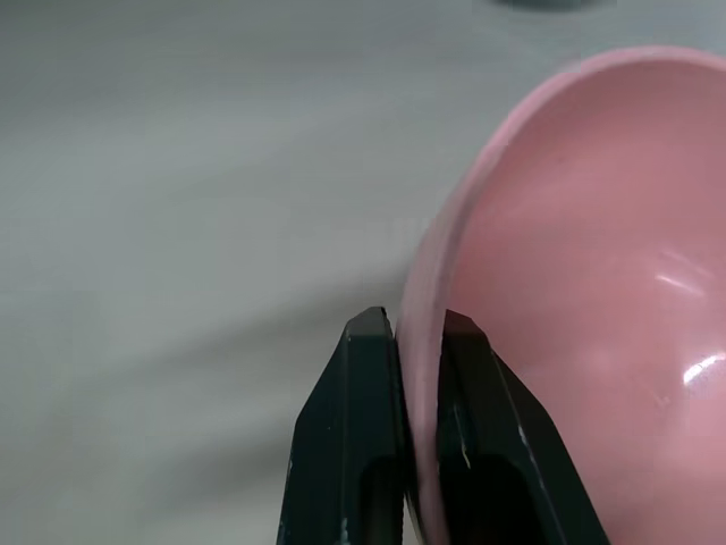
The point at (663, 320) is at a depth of 0.138 m.
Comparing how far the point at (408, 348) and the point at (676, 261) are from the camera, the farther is the point at (676, 261).
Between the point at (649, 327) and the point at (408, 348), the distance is 0.108 m.
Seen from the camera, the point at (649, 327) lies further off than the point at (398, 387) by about 0.072 m.
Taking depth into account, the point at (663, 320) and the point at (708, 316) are 0.014 m apart.
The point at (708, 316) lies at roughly 0.137 m from the camera.
